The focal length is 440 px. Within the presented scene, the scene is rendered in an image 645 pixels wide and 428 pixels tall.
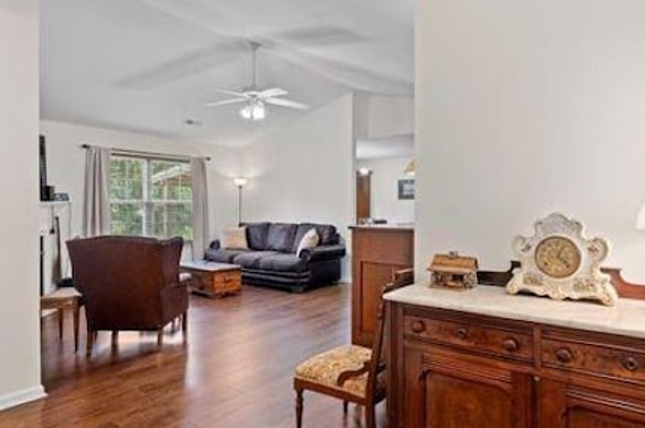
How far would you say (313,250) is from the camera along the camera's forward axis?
6.79 meters

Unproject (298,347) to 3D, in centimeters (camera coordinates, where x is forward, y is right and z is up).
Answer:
(401, -21, -121)

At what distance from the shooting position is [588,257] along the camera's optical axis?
5.50 feet

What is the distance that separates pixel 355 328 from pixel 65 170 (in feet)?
17.3

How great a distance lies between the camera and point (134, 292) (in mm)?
3904

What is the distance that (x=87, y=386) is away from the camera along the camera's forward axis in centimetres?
316

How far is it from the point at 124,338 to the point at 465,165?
366 cm

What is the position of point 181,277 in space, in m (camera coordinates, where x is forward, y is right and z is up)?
(4.54, -1.43, -0.64)

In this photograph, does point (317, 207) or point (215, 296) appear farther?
point (317, 207)

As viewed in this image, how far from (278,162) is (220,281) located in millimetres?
2949

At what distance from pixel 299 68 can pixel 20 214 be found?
3892 millimetres

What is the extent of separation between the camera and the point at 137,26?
4.38m

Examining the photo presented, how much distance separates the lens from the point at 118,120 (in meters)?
6.77

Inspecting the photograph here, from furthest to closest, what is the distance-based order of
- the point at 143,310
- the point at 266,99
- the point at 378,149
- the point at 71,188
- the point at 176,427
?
the point at 378,149 → the point at 71,188 → the point at 266,99 → the point at 143,310 → the point at 176,427

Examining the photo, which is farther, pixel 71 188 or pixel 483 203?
pixel 71 188

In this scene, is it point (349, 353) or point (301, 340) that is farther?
point (301, 340)

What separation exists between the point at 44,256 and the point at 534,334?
6267 mm

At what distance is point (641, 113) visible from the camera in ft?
5.68

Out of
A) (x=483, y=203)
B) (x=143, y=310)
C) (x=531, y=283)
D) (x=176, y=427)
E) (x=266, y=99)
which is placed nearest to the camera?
(x=531, y=283)

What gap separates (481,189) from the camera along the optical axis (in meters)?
2.16

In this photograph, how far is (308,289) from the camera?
6.72 metres

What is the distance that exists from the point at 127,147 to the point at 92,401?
5214 millimetres

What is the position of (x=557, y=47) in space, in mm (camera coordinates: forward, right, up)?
(1931, 1050, 746)
